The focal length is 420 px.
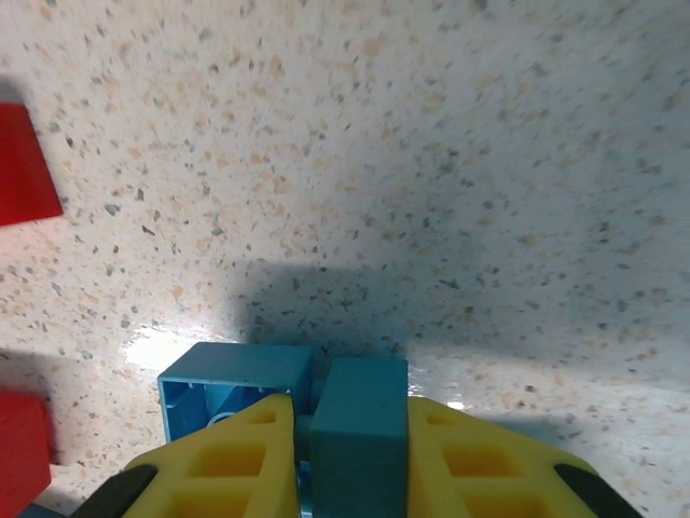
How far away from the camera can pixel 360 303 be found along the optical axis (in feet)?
0.386

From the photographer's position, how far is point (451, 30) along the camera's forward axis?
100 mm

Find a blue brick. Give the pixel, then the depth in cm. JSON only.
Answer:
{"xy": [364, 405], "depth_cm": 8.7}

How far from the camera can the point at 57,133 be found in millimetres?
117

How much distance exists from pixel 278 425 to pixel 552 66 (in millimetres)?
100

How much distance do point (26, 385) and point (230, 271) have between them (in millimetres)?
84

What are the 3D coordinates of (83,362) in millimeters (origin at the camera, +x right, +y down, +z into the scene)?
(-84, 31, 133)

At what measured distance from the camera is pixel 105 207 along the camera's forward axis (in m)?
0.120

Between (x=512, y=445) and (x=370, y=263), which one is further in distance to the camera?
(x=370, y=263)

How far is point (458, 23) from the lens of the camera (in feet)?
0.325

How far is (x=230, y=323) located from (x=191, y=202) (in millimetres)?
36

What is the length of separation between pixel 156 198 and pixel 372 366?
0.075 meters

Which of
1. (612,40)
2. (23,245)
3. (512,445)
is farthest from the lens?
(23,245)

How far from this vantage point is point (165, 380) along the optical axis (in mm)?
98

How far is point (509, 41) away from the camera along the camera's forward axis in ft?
0.324

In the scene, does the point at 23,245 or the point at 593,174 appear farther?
the point at 23,245

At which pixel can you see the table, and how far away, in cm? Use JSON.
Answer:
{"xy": [431, 162], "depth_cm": 10.7}

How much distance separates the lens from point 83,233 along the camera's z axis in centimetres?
12.3

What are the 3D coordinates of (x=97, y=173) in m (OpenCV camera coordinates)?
(-0.070, -0.025, 0.118)
